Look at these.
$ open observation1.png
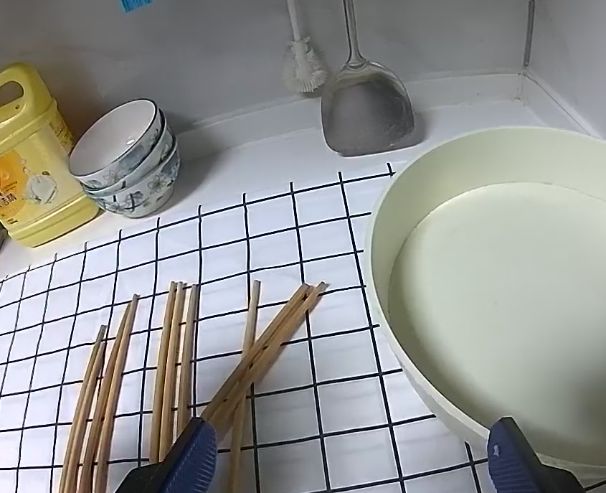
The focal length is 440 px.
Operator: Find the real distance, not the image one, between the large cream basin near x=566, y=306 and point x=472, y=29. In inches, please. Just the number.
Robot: 14.1
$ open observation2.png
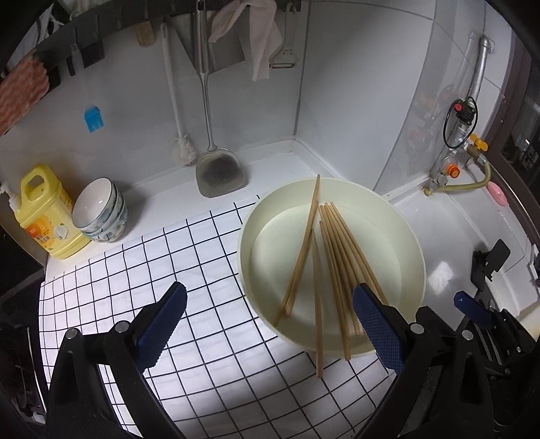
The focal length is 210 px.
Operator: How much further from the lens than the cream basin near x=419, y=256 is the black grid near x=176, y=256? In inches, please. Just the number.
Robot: 2.6
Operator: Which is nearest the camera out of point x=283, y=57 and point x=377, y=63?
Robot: point x=377, y=63
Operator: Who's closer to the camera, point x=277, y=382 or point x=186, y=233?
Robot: point x=277, y=382
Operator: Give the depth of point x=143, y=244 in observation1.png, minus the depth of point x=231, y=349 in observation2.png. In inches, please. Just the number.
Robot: 7.1
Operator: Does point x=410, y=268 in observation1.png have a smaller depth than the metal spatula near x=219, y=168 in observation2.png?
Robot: Yes
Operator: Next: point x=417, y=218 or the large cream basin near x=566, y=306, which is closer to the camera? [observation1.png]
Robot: large cream basin near x=566, y=306
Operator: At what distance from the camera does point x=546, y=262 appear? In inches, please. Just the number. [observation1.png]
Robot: 12.2
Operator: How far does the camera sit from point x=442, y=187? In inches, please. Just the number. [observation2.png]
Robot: 16.1
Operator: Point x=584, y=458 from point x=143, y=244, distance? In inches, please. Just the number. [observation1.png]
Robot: 16.8
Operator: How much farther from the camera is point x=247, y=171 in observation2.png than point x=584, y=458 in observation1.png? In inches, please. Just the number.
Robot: 10.9
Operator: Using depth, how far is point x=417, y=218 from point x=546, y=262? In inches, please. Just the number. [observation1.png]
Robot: 4.4
